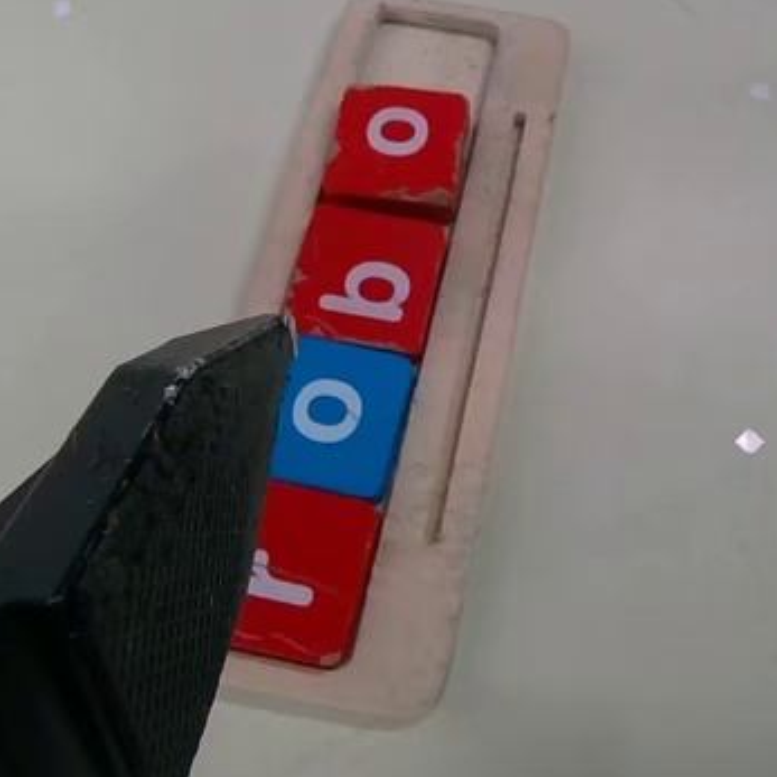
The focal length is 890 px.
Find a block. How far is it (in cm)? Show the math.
Location: (301, 610)
Edges: (289, 659), (327, 493)
Apparent size = sqrt((327 - 289)^2 + (659 - 493)^2) = 170 px
Physical size ≈ 3.0 cm
Depth = focal length * physical size / apparent size = 890 * 3.0 / 170 = 15.7 cm
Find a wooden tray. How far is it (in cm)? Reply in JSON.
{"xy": [500, 57], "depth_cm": 22.6}
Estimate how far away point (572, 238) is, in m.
0.209
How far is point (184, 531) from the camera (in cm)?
7.2
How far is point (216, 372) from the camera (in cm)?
8.0
